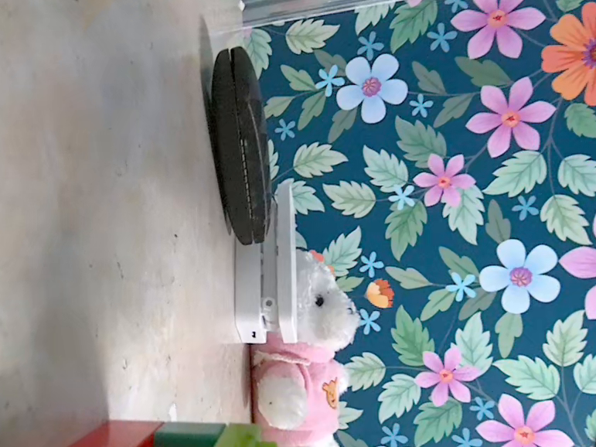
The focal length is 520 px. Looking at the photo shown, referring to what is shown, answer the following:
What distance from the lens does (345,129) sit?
32.10 inches

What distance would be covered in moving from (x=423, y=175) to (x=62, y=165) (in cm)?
71.8

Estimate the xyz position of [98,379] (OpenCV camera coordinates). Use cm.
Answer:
(-5.7, 4.2, 13.7)

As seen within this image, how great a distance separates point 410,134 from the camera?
814 millimetres

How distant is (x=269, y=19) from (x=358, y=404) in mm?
536

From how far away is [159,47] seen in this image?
0.247m

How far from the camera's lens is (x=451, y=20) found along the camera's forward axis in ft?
2.718

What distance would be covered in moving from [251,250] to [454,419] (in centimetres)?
47.4

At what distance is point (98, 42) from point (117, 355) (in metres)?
0.096

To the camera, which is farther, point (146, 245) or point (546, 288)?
point (546, 288)

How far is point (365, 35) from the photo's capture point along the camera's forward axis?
0.827 metres

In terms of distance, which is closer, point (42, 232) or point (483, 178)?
point (42, 232)

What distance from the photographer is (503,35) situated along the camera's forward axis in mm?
826

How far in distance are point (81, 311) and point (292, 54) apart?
73.9 cm

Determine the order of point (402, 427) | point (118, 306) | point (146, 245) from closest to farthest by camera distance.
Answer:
point (118, 306) → point (146, 245) → point (402, 427)

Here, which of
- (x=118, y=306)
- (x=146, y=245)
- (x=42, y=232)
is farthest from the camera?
(x=146, y=245)

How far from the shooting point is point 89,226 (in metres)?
0.143

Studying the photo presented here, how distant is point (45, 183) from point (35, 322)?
0.033m

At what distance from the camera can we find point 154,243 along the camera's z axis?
0.708 ft

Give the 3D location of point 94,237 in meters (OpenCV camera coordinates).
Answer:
(-0.061, 0.003, 0.146)

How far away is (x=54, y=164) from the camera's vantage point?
123 millimetres

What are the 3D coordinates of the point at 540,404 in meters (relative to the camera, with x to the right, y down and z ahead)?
(0.307, 0.230, 0.776)

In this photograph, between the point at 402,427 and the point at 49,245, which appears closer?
the point at 49,245
